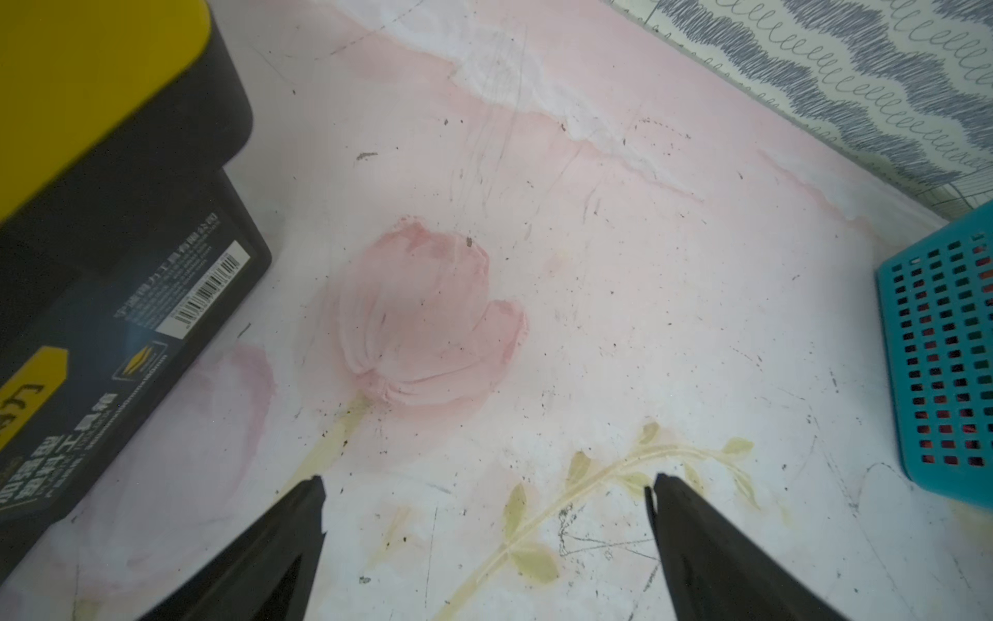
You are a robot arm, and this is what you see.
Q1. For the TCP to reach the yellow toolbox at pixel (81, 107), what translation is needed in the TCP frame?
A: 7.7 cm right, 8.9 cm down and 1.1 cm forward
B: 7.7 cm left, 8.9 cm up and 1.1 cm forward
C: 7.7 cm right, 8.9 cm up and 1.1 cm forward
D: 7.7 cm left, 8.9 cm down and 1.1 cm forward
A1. B

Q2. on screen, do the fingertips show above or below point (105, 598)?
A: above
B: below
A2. A

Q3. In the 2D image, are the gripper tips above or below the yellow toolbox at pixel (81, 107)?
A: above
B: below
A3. B

